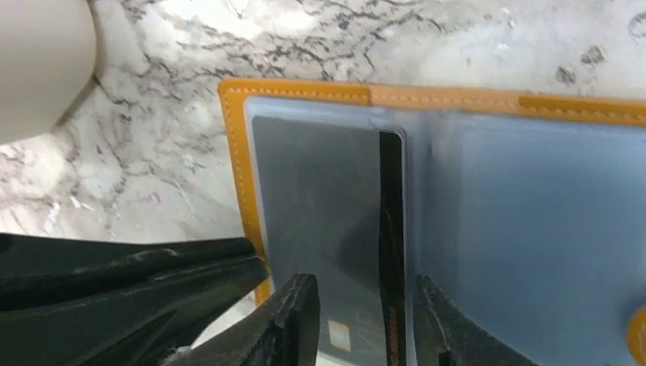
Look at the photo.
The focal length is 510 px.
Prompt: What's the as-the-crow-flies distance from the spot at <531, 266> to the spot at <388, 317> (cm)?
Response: 5.1 centimetres

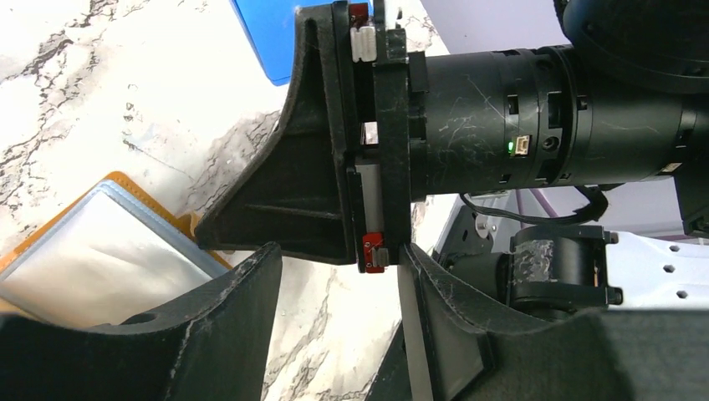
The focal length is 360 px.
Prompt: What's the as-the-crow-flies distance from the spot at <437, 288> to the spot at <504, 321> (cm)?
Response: 2.6 centimetres

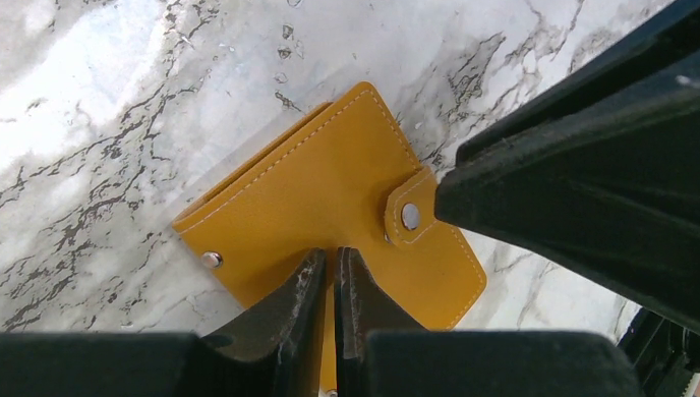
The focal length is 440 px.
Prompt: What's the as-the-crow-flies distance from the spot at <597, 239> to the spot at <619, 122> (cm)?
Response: 3.3 centimetres

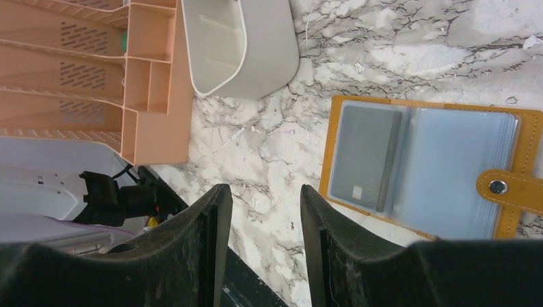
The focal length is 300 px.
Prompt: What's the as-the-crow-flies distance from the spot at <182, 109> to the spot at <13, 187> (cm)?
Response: 25.3 centimetres

